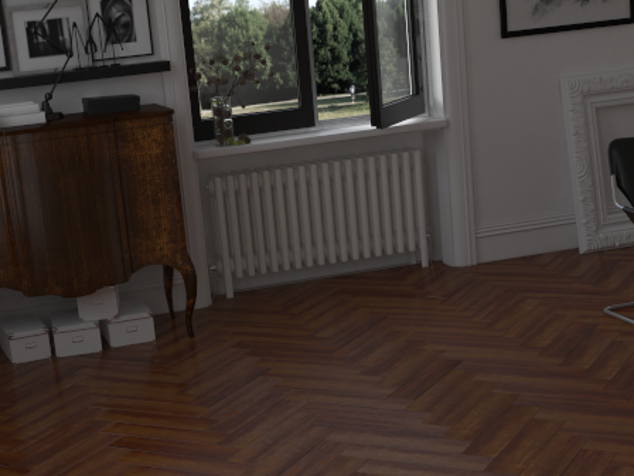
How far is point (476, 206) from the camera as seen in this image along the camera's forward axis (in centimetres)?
771

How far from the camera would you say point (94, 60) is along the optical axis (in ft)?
22.4

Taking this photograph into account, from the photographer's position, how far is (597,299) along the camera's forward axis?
671 centimetres

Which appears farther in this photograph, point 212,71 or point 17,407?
point 212,71

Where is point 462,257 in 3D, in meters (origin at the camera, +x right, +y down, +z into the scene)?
(0.88, 0.12, 7.72)

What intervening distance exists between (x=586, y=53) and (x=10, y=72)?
3453 mm

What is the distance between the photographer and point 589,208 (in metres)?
7.75

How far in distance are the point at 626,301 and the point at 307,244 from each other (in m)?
1.92

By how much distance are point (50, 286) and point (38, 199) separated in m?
0.45

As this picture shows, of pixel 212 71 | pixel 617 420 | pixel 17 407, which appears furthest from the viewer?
pixel 212 71

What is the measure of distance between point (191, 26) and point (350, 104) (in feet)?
12.3

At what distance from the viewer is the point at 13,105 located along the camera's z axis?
633 cm

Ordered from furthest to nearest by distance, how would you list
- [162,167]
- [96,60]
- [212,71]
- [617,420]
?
[212,71] > [96,60] > [162,167] > [617,420]

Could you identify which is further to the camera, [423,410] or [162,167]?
[162,167]

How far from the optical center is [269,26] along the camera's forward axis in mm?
7423

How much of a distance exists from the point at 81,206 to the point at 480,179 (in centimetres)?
261

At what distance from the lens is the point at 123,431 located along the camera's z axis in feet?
17.2

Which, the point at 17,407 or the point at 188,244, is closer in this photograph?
the point at 17,407

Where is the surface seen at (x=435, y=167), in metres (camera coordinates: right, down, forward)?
(0.73, -0.43, 7.84)

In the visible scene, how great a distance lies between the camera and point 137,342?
660cm

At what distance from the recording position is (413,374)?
18.7ft

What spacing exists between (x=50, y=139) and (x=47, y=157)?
92 millimetres

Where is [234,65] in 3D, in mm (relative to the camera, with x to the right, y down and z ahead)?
(-488, -1007, 7396)
